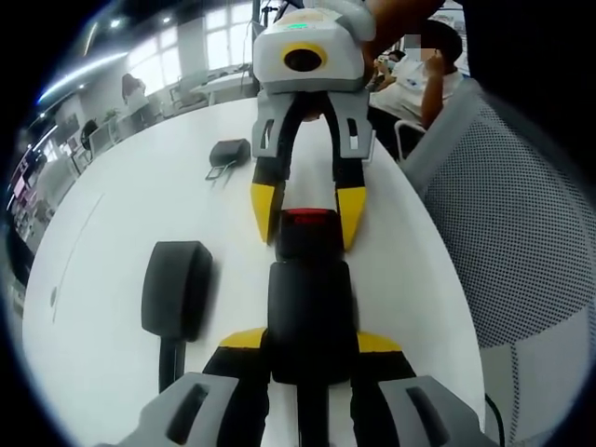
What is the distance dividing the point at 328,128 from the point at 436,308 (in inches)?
13.18

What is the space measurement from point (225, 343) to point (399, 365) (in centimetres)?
8.3

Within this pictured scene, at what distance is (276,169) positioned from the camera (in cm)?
15.2

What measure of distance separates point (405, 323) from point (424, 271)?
0.174 ft

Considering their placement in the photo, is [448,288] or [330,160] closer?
[448,288]

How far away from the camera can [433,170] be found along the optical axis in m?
0.21

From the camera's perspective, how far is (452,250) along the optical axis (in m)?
0.19

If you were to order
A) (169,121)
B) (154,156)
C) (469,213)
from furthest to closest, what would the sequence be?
(169,121), (154,156), (469,213)

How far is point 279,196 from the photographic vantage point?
167 millimetres

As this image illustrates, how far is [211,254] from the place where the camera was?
0.531ft

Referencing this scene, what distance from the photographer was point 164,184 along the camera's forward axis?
9.07 inches

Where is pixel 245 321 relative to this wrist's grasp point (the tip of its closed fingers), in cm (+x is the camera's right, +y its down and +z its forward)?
(-4.8, 0.1, 1.3)

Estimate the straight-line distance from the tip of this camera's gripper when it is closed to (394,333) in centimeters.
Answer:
6.2

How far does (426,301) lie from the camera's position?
13.7 cm

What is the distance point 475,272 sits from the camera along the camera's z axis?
156 mm

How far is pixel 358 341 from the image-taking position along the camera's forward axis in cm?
9.1

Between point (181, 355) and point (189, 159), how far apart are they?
29.4 centimetres

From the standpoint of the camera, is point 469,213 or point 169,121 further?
point 169,121

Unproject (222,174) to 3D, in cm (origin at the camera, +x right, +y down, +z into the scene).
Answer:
(-11.0, -8.3, 22.9)

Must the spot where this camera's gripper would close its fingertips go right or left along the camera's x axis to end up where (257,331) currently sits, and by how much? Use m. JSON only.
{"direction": "left", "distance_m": 0.032}

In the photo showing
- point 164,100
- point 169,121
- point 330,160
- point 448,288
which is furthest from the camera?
point 164,100

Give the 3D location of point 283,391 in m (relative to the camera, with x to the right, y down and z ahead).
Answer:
(-0.015, 0.099, 0.099)

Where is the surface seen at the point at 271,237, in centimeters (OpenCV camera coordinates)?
(-3.2, -0.1, 17.2)

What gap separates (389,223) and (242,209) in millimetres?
151

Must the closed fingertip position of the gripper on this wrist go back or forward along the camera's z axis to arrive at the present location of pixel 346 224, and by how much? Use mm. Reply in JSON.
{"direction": "forward", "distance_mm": 38}

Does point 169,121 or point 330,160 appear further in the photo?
point 169,121

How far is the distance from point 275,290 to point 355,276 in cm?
7.0
